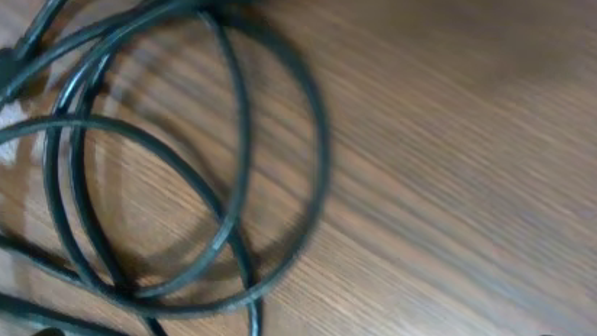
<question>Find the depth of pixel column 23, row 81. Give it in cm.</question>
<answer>21.0</answer>
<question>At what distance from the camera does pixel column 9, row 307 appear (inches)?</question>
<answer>8.7</answer>
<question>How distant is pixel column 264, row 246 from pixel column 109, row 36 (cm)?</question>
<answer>10.8</answer>
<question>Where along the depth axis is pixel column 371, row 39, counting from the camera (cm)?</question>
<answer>17.9</answer>
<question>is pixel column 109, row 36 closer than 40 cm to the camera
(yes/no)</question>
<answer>yes</answer>
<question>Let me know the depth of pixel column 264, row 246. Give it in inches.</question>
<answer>7.6</answer>
